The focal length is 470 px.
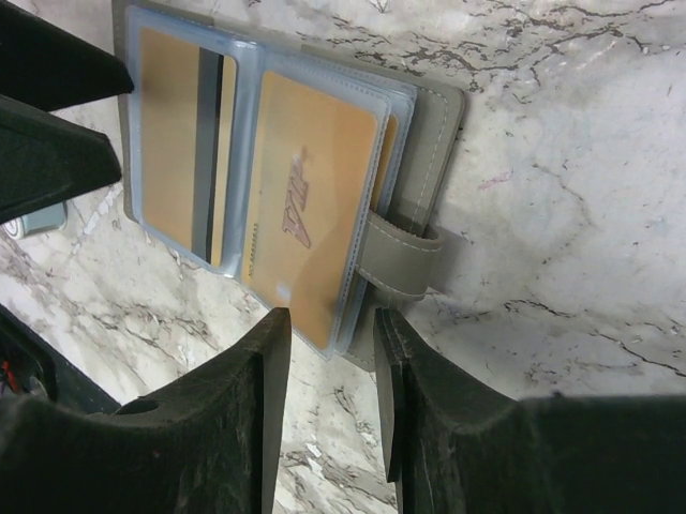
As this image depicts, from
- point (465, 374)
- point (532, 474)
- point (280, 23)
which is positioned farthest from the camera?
point (280, 23)

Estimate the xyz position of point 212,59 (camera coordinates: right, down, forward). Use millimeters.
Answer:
(-46, -70, 164)

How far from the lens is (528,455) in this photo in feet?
0.12

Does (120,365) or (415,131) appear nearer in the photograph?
(415,131)

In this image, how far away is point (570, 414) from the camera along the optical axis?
0.108 feet

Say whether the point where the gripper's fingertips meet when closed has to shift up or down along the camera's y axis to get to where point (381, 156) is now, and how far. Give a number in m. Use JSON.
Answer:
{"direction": "up", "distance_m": 0.048}

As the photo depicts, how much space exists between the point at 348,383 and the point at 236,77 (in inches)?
4.93

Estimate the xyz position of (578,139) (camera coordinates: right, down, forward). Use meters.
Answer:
(0.060, -0.030, 0.117)

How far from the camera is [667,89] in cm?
10.4

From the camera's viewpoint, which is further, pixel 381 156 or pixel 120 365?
pixel 120 365

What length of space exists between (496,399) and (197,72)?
15.2 centimetres

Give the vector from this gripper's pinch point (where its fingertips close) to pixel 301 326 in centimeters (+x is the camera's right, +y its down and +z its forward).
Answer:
(-1.2, 0.7, 2.5)

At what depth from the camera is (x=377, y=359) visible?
0.498 feet

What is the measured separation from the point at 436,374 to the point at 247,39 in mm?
133

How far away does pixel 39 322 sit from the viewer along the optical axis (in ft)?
1.26

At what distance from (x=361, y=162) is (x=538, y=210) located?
5.2 cm

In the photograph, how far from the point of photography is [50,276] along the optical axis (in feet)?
1.11

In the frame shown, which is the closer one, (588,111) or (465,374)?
(465,374)

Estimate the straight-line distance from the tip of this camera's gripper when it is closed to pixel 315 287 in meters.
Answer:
0.02

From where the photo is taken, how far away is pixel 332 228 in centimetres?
15.1

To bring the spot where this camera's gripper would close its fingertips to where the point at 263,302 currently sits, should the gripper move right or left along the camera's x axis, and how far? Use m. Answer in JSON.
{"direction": "left", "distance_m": 0.029}

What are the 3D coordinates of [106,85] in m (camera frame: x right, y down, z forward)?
(-0.094, -0.069, 0.187)

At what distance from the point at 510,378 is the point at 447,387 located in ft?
0.25

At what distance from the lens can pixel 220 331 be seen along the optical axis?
0.23 meters

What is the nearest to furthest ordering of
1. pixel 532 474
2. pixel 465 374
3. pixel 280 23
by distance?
pixel 532 474 → pixel 465 374 → pixel 280 23

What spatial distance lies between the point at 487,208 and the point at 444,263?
0.02m

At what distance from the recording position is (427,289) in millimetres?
157
